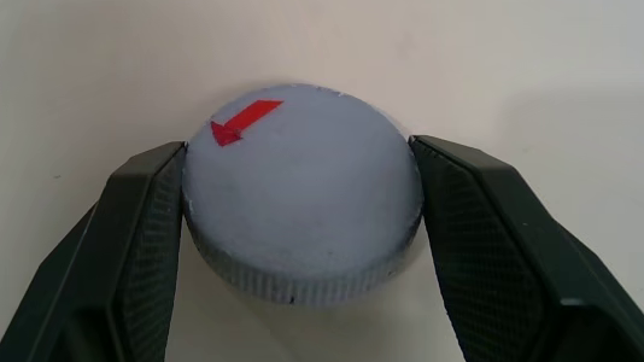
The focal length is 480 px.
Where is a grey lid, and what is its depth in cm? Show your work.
Location: (303, 190)
Endpoints: (183, 194), (422, 194)
Apparent size = 422 - 183 = 239 px
Actual size ~ 4.5 cm
Depth = focal length * actual size / apparent size = 480 * 4.5 / 239 = 9.0 cm
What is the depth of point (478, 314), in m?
0.070
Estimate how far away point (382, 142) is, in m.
0.095
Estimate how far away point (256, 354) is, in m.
0.092
